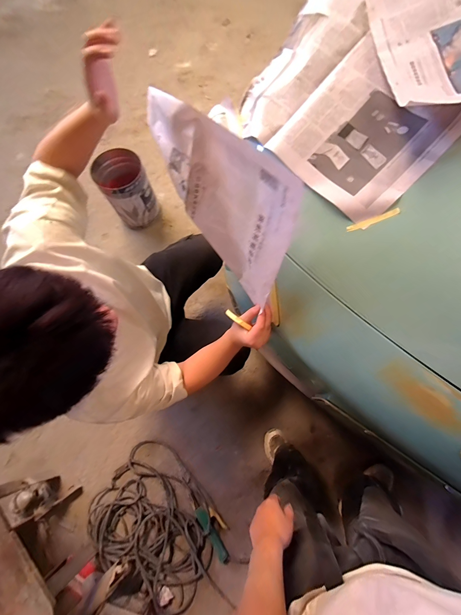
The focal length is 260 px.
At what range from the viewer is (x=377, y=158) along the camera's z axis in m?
0.495

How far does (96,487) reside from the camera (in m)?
1.275

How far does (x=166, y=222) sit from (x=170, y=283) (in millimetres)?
812

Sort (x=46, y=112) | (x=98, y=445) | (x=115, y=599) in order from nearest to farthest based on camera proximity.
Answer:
(x=115, y=599) → (x=98, y=445) → (x=46, y=112)

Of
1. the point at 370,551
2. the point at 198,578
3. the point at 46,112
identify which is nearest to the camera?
the point at 370,551

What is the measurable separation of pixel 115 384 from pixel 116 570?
93.0 cm

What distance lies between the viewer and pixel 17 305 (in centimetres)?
29.9

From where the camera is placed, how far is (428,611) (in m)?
0.259

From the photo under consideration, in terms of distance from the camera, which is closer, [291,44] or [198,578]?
[291,44]

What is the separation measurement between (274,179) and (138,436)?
131.2cm

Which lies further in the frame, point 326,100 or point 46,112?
point 46,112

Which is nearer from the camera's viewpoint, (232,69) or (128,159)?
(128,159)

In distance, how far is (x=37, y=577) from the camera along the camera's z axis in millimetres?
816

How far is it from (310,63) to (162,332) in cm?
79.4

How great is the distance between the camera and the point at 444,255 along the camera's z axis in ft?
1.482

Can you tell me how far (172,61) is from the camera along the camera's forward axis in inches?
83.93

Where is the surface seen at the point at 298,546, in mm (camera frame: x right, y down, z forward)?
(143, 504, 558)

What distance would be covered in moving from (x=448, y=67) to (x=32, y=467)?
6.276 ft

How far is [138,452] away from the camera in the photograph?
1.273 m

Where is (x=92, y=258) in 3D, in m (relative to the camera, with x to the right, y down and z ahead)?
(-0.332, -0.117, 0.634)

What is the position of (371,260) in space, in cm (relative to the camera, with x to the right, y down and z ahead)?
(27.3, -9.0, 51.3)

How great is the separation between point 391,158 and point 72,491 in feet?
5.690

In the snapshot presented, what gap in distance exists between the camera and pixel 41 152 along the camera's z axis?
0.596 m
